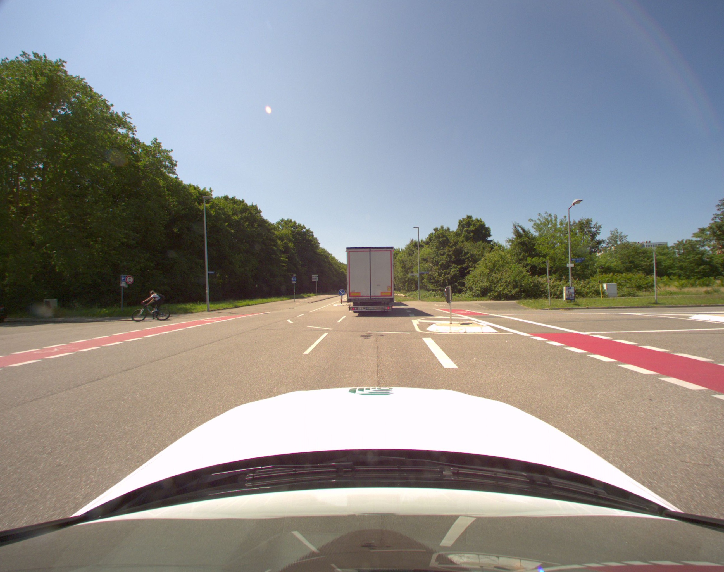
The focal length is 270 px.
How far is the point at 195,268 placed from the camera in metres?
31.7

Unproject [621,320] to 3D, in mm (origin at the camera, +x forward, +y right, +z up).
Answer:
(10246, 9633, -1346)

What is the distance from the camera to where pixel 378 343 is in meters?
7.44

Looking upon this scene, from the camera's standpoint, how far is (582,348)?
20.2 ft

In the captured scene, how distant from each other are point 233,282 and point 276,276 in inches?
326

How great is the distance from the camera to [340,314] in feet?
53.3

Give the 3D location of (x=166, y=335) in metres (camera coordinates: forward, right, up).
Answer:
(9.75, -7.23, -1.82)

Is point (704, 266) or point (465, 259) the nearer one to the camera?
point (465, 259)

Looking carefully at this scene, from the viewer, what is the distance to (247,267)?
1499 inches

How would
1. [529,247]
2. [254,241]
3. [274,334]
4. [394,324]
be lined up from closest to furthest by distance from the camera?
[274,334] < [394,324] < [529,247] < [254,241]

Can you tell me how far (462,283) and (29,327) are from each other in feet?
110

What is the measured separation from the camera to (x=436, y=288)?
32427 millimetres

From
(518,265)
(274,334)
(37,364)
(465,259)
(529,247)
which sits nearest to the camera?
(37,364)

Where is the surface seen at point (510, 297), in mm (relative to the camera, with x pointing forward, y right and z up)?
(24622, 13051, -1128)

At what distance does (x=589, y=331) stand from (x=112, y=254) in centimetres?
3515

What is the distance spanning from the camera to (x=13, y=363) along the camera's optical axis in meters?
6.22

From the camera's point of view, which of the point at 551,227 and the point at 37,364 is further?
the point at 551,227

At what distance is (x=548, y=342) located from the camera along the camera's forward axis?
6.83 meters

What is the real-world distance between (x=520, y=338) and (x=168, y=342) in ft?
34.0

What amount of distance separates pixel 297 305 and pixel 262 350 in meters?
23.3

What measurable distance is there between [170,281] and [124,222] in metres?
6.81

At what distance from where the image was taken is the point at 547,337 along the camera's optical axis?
7.50m

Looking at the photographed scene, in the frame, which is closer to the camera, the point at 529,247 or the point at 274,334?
the point at 274,334
